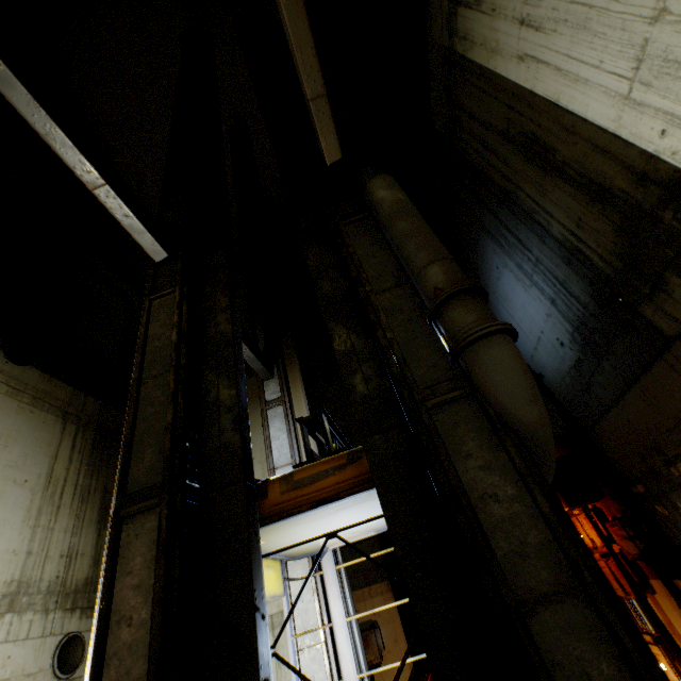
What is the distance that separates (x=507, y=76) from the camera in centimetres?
440

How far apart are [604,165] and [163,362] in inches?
213

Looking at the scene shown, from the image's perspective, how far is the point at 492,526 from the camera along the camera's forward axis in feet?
8.09

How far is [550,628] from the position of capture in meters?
2.10

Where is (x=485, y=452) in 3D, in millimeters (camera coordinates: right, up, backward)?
(1173, -907, -2750)

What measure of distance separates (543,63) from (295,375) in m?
7.04

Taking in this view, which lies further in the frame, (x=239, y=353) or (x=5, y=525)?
(x=5, y=525)

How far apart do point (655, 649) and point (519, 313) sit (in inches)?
230

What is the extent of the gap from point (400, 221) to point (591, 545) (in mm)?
7050

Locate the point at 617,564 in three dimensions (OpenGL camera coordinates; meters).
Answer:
(4.59, -3.71, -5.63)

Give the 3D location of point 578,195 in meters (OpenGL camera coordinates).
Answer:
(2.77, 1.69, -3.96)

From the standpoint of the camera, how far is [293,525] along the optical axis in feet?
13.3

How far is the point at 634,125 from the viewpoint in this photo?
9.98ft

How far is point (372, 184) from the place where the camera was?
15.8 feet

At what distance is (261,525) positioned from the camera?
362 centimetres

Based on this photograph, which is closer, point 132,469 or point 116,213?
point 132,469

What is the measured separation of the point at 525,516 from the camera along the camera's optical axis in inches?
96.3

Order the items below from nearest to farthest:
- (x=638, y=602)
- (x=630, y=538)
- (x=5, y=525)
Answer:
(x=630, y=538), (x=638, y=602), (x=5, y=525)

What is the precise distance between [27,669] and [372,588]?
724 cm

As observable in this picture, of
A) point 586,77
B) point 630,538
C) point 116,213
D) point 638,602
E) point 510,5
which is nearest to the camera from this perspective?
point 586,77

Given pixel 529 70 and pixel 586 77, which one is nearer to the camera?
pixel 586 77

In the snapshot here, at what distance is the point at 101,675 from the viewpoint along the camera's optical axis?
2.54 metres

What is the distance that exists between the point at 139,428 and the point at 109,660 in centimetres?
194
